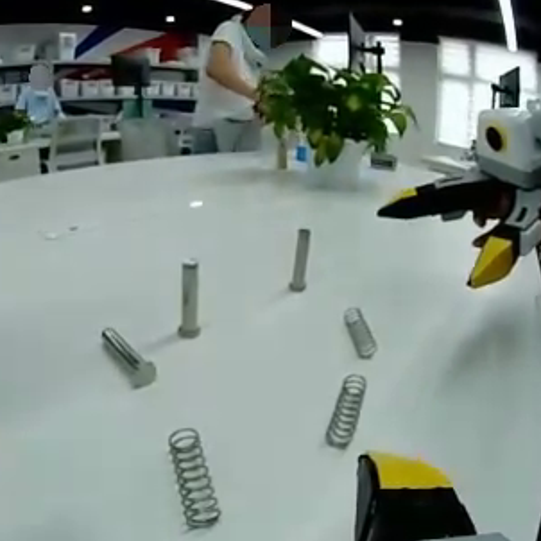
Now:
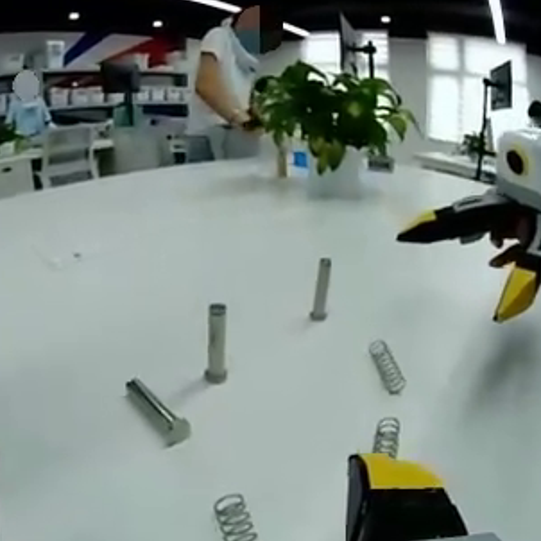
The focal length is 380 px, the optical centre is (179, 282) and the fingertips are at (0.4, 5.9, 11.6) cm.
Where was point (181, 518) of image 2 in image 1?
[138, 451]
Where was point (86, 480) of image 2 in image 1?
[53, 416]
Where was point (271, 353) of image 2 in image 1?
[249, 318]
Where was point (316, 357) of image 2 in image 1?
[292, 323]
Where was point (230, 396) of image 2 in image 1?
[202, 349]
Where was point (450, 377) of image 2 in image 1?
[426, 345]
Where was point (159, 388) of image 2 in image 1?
[131, 338]
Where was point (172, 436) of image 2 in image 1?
[138, 378]
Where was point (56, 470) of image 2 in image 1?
[26, 408]
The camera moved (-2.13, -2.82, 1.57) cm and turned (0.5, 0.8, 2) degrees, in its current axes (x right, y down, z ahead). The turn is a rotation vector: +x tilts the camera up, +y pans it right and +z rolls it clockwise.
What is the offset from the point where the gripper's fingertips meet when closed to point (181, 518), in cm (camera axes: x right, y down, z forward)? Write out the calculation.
In image 1: (138, 451)
Lens distortion: too large to triangulate
Estimated depth ≈ 16.3 cm
Right of the camera ≈ 0.1 cm
Down from the camera ≈ 11.8 cm
From the fingertips = (right, down, depth) - fingertips = (0.1, 11.8, 16.3) - (0.4, 5.9, 11.6) = (-0.3, 5.9, 4.7) cm
Between the fingers? no
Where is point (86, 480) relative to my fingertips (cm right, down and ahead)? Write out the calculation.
In image 1: (53, 416)
Lens distortion: too large to triangulate
Estimated depth ≈ 18.5 cm
Right of the camera ≈ -5.1 cm
Down from the camera ≈ 11.0 cm
From the fingertips = (right, down, depth) - fingertips = (-5.1, 11.0, 18.5) - (0.4, 5.9, 11.6) = (-5.5, 5.1, 6.9) cm
Between the fingers? no
